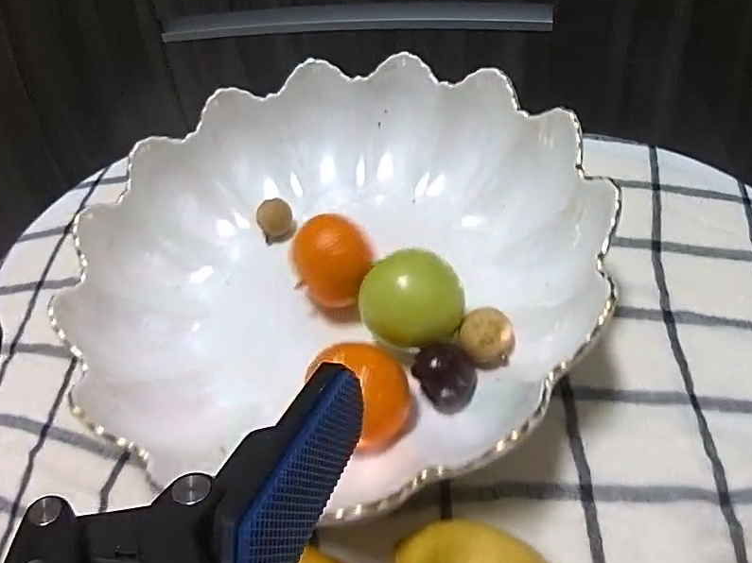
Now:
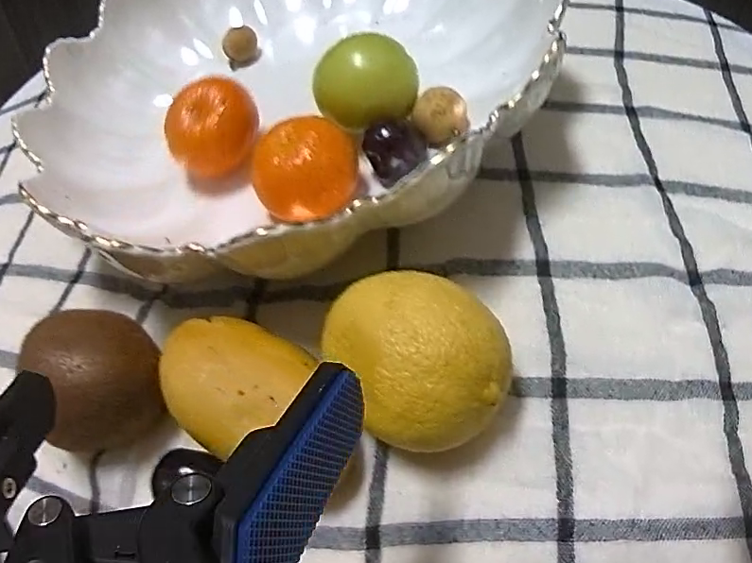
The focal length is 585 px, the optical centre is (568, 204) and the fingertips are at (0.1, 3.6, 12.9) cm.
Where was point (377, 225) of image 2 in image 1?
[438, 479]
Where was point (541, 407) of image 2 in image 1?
out of view
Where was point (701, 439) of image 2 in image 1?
out of view
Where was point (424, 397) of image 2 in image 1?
out of view
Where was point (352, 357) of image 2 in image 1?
out of view
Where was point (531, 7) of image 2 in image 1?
[574, 220]
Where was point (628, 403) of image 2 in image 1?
out of view
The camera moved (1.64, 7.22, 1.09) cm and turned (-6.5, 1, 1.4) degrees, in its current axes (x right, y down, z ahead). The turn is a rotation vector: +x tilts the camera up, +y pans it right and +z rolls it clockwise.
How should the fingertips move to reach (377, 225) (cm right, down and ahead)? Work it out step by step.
In image 1: (438, 479)
Lens distortion: too large to triangulate
Depth: about 19.1 cm
Right of the camera: about -6.5 cm
Down from the camera: about 0.7 cm
From the fingertips = (right, down, depth) - fingertips = (-6.5, 0.7, 19.1) - (0.1, 3.6, 12.9) = (-6.6, -2.9, 6.2) cm
Between the fingers? no
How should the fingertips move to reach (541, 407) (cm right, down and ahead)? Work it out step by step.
In image 1: out of view, so can't triangulate
Depth: about 19.3 cm
Right of the camera: about -0.9 cm
Down from the camera: about 7.0 cm
From the fingertips = (right, down, depth) - fingertips = (-0.9, 7.0, 19.3) - (0.1, 3.6, 12.9) = (-1.0, 3.4, 6.4) cm
Between the fingers? no
